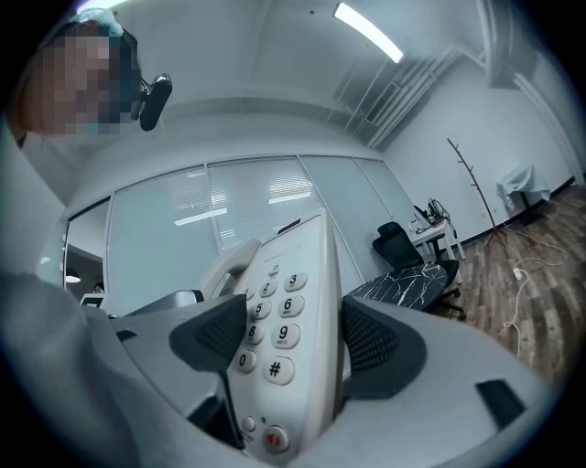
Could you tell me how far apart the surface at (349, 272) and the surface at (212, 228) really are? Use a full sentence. The distance separating the surface at (349, 272) and the surface at (212, 228) is roughly 1.27 metres.
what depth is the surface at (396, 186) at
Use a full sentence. Measured from the camera, the surface at (396, 186) is 2.21 metres away.
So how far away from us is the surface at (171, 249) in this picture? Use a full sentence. The surface at (171, 249) has a depth from the camera of 0.85 metres.
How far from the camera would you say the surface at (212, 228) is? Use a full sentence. The surface at (212, 228) lies at roughly 1.01 metres from the camera.
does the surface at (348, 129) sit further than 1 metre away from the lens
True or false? true
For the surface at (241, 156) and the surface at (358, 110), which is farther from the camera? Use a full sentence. As for the surface at (241, 156) and the surface at (358, 110), the farther away is the surface at (358, 110).
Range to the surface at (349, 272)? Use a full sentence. Relative to the camera, the surface at (349, 272) sits at a depth of 1.24 metres.
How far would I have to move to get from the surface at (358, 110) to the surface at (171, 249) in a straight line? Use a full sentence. The straight-line distance between the surface at (358, 110) and the surface at (171, 249) is 3.57 metres.
